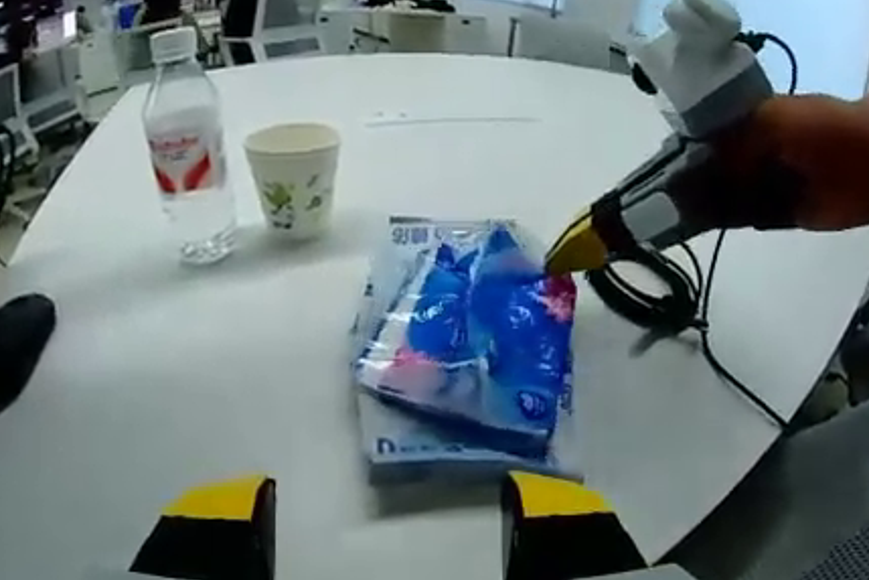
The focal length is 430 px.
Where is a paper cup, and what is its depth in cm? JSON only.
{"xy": [292, 155], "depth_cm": 28.0}
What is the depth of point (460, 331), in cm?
22.7
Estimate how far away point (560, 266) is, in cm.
25.0
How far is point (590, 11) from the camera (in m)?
2.40
